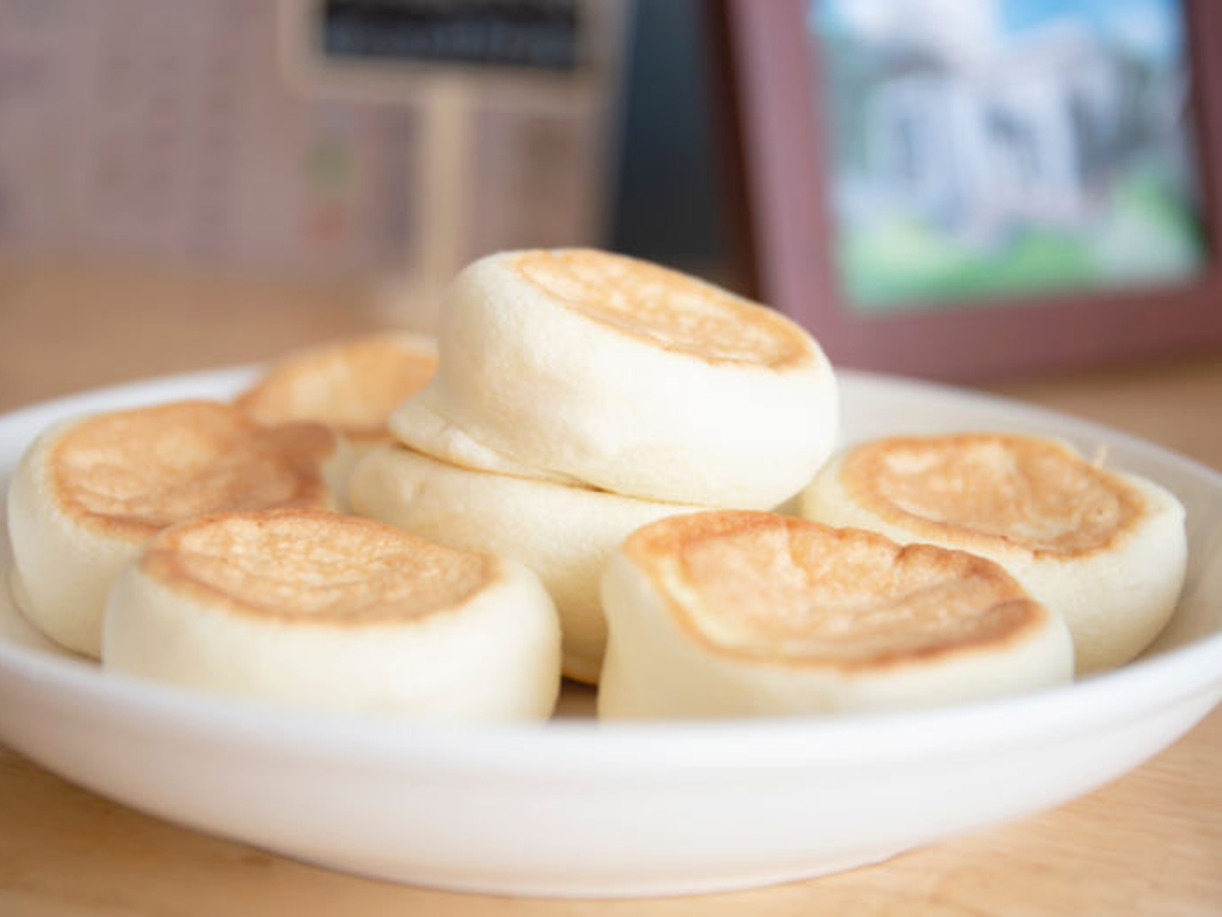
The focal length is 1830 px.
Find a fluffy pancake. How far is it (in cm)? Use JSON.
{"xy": [812, 621], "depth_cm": 29.5}
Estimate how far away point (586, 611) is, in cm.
33.2
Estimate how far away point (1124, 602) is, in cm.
33.5
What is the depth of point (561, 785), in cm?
24.6
